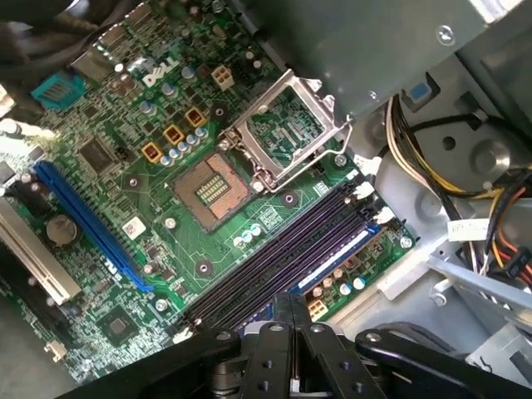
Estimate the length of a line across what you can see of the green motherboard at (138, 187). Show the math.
True size ~ 24.1 cm
Endpoints: (14, 302), (273, 64)
Apparent size = sqrt((273 - 14)**2 + (302 - 64)**2) = 352 px
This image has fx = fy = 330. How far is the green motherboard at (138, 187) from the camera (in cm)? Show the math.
Depth = focal length * true size / apparent size = 330 * 24.1 / 352 = 22.6 cm
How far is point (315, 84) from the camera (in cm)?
19.5
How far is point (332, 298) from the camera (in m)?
0.23
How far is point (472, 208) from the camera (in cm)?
22.7
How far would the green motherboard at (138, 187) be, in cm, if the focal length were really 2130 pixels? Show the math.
Depth = focal length * true size / apparent size = 2130 * 24.1 / 352 = 145.8 cm
